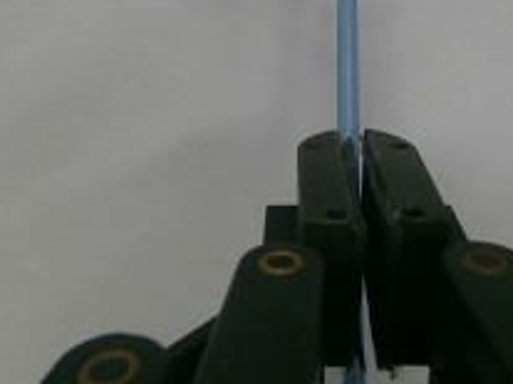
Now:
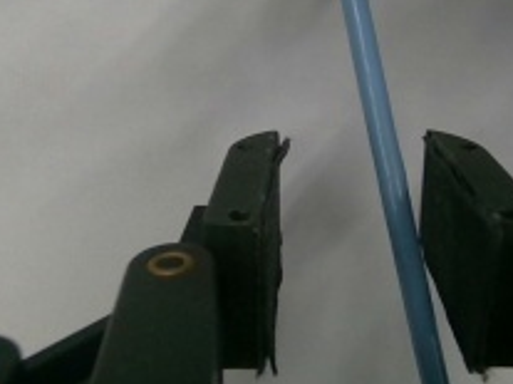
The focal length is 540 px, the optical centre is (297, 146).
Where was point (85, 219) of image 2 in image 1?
[174, 158]
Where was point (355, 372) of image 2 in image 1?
hidden
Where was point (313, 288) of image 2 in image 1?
hidden
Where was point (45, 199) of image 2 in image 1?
[138, 132]
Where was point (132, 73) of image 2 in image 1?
[239, 23]
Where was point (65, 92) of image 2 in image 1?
[171, 33]
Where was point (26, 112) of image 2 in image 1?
[130, 46]
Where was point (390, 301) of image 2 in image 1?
hidden
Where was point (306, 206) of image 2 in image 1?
hidden
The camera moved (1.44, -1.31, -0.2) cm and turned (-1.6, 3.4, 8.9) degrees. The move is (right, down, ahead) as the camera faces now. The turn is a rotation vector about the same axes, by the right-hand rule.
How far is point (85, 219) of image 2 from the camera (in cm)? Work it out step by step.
In image 1: (174, 158)
Lens distortion: small
Without the rotation = (174, 158) rotated by (1.6, -3.4, -8.9) degrees = (142, 165)
Disparity in x = 142 − 85 = 57 px
Pixels from centre = 142 − 297 = -155 px
Depth = (focal length × move right − pixels from centre × move ahead) / disparity = (540 × 1.44 − (-155) × (-0.2)) / 57 = (777.6 − 31) / 57 = 746.6 / 57 = 13.1 cm
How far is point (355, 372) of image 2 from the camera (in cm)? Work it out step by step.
In image 1: hidden, so can't triangulate
Depth by eye ≈ 12.3 cm
